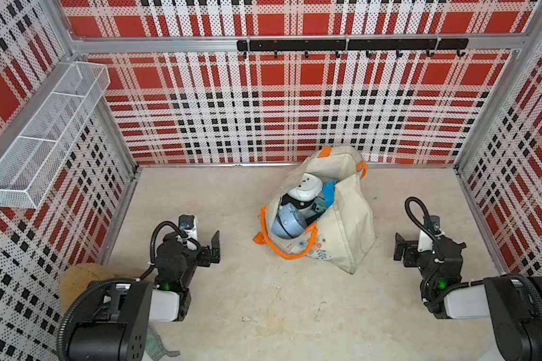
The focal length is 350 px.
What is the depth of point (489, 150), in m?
1.117
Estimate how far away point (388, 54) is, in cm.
96.1
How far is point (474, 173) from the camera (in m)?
1.205
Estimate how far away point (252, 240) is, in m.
1.037
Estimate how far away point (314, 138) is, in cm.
121.4
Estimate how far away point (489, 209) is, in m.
1.117
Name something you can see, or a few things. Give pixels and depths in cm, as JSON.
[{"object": "black hook rail", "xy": [364, 43], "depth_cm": 88.5}]
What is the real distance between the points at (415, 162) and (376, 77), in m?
0.393
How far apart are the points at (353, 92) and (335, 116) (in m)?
0.102
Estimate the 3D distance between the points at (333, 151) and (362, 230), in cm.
23.8
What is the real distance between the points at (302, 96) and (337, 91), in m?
0.106
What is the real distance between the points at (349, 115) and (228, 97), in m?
0.393
